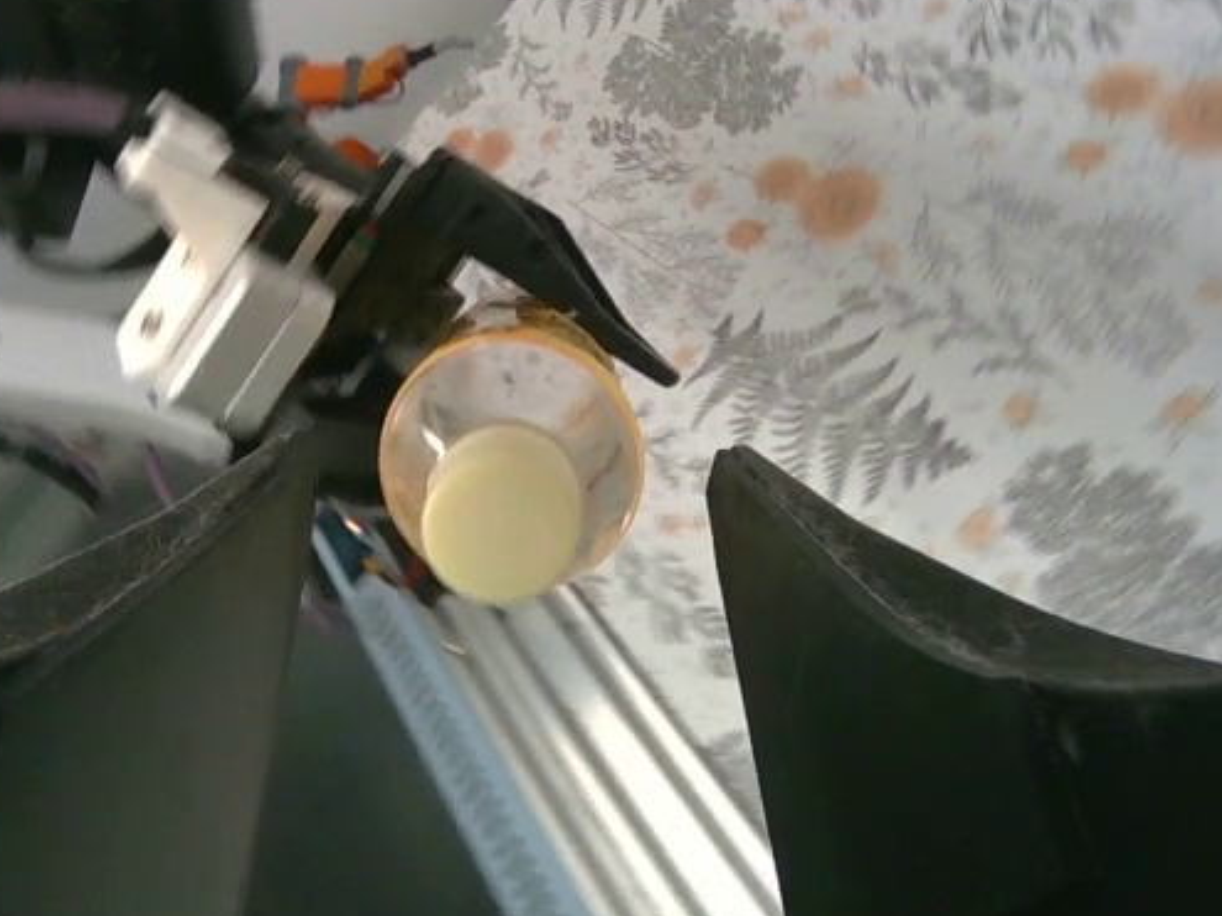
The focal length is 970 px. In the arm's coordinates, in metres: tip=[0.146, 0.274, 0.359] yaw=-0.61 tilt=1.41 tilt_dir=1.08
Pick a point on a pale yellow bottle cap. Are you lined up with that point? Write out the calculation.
Pale yellow bottle cap: at (502, 512)
Spot straight below the gripper: (1011, 717)
Error right in the picture ≈ -0.020 m
Error up in the picture ≈ 0.002 m
Picture right, in the arm's axes = (cos(yaw), sin(yaw)) = (cos(-0.61), sin(-0.61)) = (0.820, -0.573)
Picture up, in the arm's axes = (-sin(yaw), cos(yaw)) = (0.573, 0.820)
Move = error right × picture right + error up × picture up = -0.020 × (0.820, -0.573) + 0.002 × (0.573, 0.820) = (-0.015, 0.013) m
Goal = tip + move = (0.146, 0.274) + (-0.015, 0.013) = (0.131, 0.287) m
Distance to move = √((-0.015)² + 0.013²) = 0.01985 m
Lined up (within 0.02 m)? 0.01985 < 0.02, so yes
